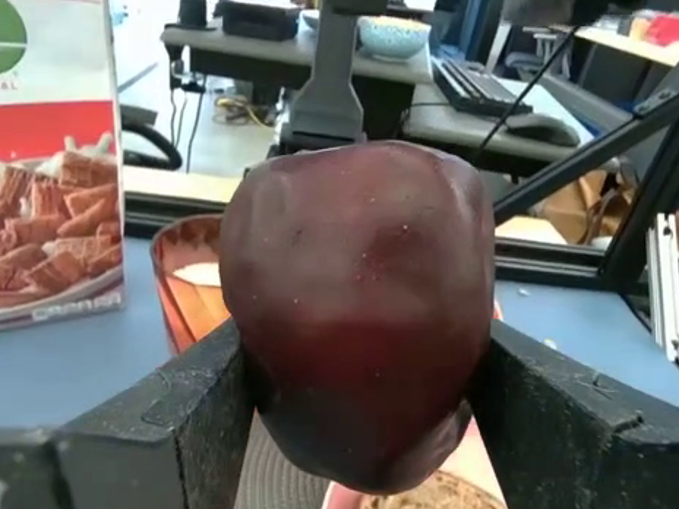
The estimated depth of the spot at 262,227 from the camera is 0.087 metres.
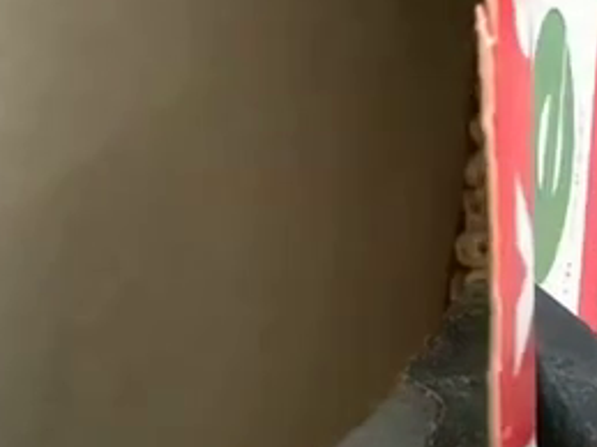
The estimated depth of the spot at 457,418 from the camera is 0.064 metres.
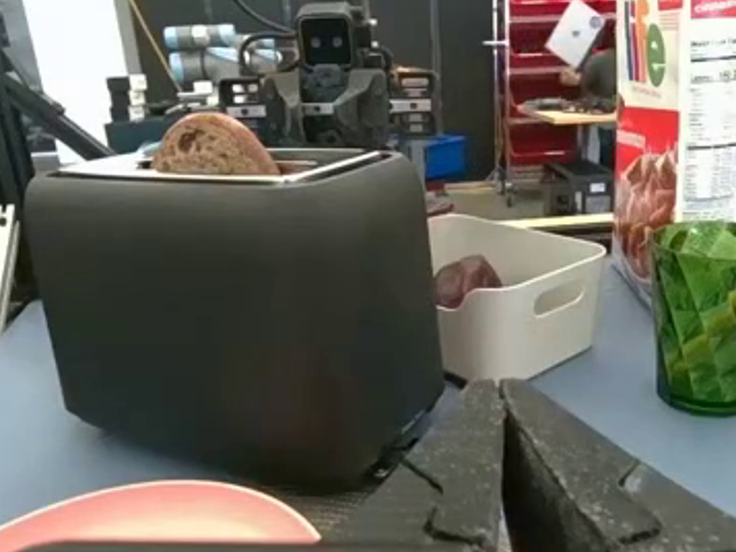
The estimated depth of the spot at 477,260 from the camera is 0.550 metres.
